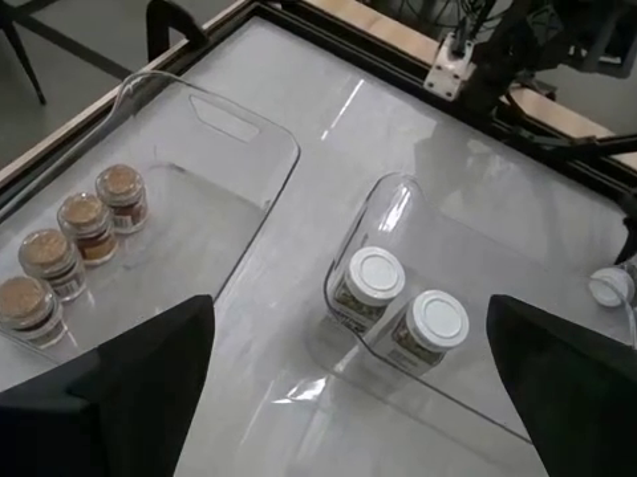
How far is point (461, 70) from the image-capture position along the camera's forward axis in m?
0.68

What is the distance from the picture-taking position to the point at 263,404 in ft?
1.19

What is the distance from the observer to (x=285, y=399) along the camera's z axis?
1.208 ft

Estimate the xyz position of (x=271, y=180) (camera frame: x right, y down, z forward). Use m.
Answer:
(-0.054, -0.066, 0.496)

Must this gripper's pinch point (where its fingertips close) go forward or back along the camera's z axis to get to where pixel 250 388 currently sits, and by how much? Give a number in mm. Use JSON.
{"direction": "forward", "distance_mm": 257}

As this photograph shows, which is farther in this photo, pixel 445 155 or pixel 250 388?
pixel 445 155

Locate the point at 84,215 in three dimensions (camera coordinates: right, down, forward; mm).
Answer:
(-189, -19, 345)

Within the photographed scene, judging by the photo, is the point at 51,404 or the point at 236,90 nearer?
the point at 51,404

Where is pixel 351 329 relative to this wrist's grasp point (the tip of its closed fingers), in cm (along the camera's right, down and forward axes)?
(1.9, 6.0, 26.8)

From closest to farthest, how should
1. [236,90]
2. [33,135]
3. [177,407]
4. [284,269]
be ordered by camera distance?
[177,407] → [284,269] → [236,90] → [33,135]

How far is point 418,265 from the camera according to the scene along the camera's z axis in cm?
48.1

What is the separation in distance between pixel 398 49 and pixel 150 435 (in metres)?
0.71

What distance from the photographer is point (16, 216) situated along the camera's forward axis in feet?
1.30

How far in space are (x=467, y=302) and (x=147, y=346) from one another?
1.449ft

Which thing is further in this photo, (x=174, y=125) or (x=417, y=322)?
(x=174, y=125)

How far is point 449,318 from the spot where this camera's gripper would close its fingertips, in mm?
230

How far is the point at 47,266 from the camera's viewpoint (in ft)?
1.05

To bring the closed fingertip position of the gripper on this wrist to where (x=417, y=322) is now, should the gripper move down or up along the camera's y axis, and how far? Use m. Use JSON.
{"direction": "down", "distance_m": 0.041}

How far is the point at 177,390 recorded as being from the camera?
0.277ft

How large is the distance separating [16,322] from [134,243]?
0.13m

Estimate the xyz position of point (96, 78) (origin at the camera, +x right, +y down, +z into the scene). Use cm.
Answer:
(-90.5, -65.1, 173.7)

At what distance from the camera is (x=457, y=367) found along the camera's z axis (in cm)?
42.4

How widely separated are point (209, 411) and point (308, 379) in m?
0.09

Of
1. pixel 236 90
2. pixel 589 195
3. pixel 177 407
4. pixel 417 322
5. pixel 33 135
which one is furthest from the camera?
pixel 33 135

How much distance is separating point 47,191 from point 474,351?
17.99 inches

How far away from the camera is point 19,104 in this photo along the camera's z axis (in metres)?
1.57

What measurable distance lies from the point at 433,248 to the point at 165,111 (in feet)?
1.17
